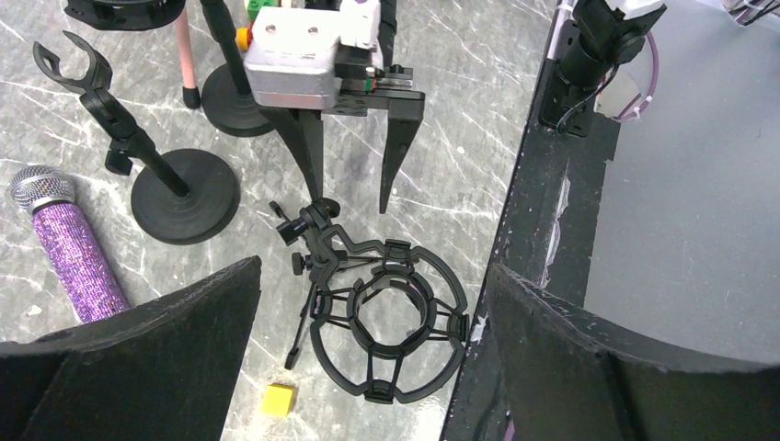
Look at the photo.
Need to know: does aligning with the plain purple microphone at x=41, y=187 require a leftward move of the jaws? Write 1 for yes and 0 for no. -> 1
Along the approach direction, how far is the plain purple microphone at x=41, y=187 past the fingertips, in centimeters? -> Around 19.5 cm.
